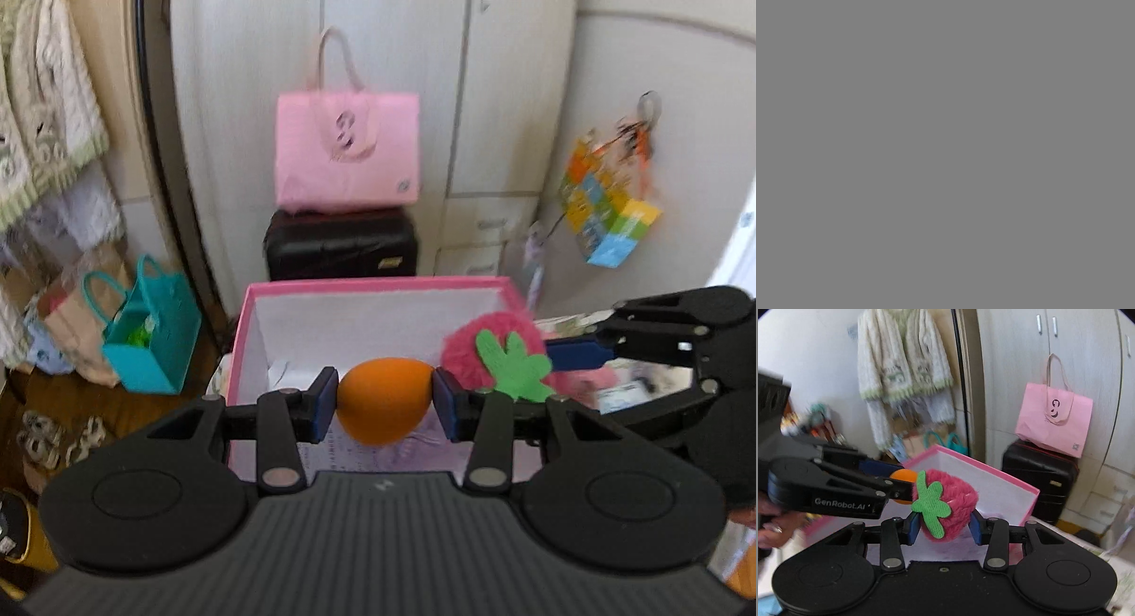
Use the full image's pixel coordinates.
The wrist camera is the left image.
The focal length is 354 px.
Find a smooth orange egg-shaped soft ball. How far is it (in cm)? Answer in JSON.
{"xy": [383, 400], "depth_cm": 13.6}
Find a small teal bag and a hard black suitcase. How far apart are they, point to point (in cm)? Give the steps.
Small teal bag: at (151, 342), depth ≈ 68.6 cm
Hard black suitcase: at (340, 246), depth ≈ 75.2 cm
Offset in the image plane ≈ 49.4 cm
Depth offset = 75.2 - 68.6 = 6.6 cm
Total distance = √(offset in the image plane² + depth offset²) = √(49.4² + 6.6²) = 49.8 cm
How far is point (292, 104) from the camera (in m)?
0.671
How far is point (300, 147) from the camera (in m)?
0.695
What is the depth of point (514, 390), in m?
0.132
